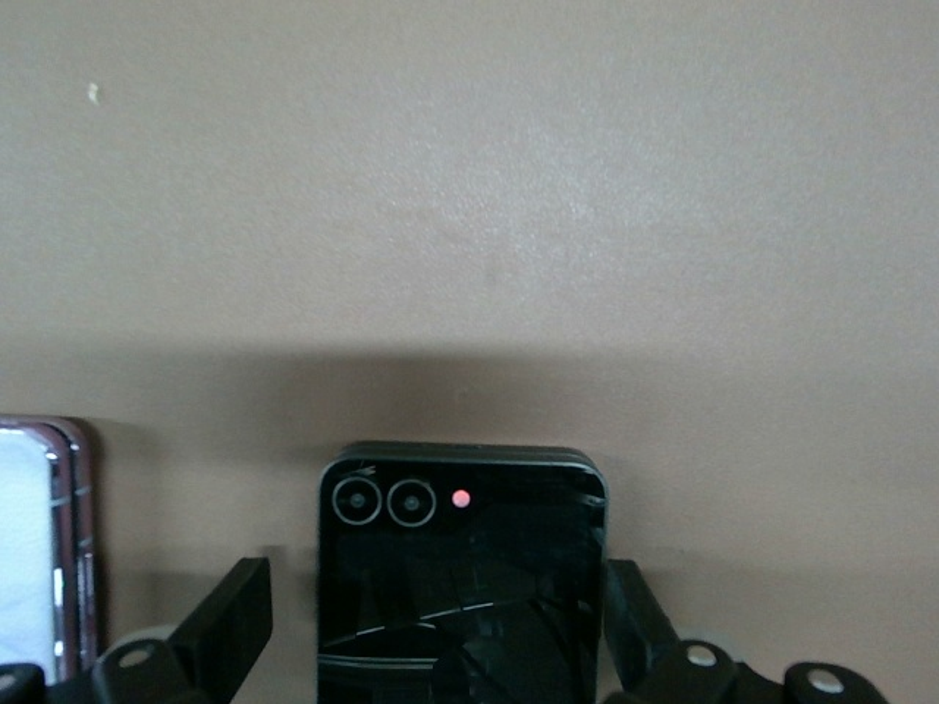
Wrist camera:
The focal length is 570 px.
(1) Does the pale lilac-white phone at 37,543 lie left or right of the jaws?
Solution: Going by the photo, left.
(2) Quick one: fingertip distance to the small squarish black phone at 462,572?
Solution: That's about 28 millimetres.
